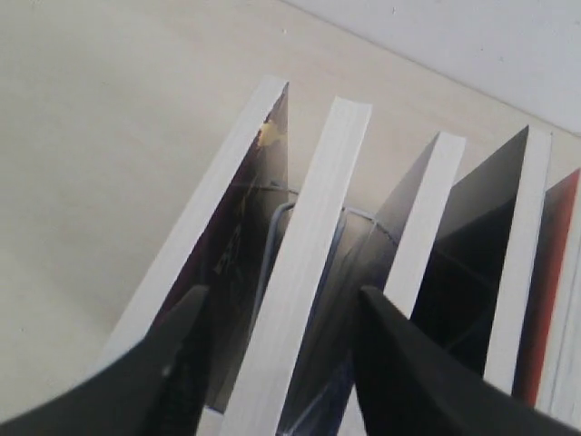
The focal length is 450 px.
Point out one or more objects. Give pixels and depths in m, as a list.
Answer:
- thick white-paged book [309, 236]: 0.170 m
- blue book [424, 218]: 0.174 m

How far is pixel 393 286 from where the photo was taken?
0.534 ft

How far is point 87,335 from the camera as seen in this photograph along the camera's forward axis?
1.149 ft

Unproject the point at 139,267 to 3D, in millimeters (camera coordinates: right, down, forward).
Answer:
(-125, 57, 374)

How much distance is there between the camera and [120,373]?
0.074m

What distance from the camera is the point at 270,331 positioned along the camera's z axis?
0.156 m

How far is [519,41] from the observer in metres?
0.394

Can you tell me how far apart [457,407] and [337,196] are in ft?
0.378

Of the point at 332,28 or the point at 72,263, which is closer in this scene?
the point at 72,263

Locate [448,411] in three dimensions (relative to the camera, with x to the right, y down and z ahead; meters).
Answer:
(0.023, 0.031, 0.066)

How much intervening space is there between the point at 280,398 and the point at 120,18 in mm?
462

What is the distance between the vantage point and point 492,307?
163 mm

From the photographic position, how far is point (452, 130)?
441mm

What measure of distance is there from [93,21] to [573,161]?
0.506 meters

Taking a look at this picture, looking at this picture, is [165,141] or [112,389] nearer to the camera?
[112,389]

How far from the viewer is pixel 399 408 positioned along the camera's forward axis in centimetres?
8.1

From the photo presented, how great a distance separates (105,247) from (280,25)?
0.293 m

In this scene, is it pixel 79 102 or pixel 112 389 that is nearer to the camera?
pixel 112 389
